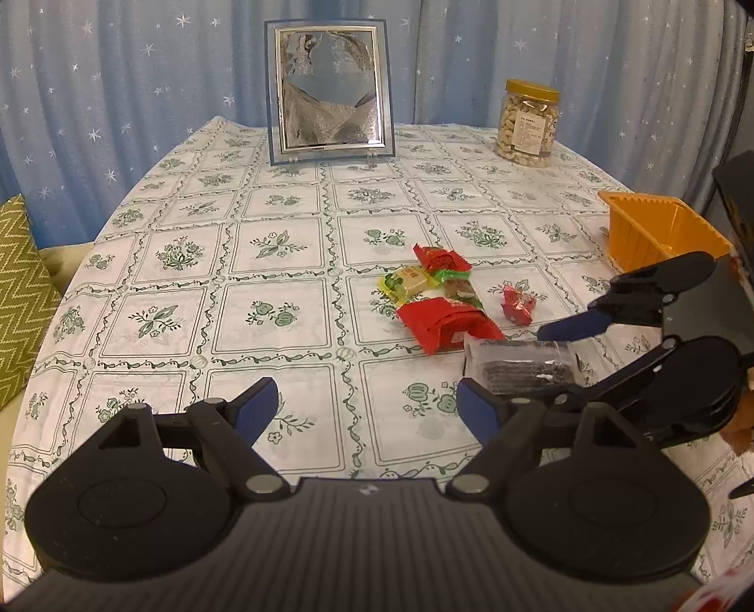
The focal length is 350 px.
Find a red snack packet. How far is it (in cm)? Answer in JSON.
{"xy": [438, 321], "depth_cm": 22.2}
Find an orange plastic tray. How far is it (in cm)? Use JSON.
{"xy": [635, 224], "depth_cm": 26.5}
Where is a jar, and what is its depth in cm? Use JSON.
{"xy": [530, 111], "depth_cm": 45.6}
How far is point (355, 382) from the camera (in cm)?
21.4
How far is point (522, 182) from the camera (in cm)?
45.0
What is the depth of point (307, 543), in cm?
4.5
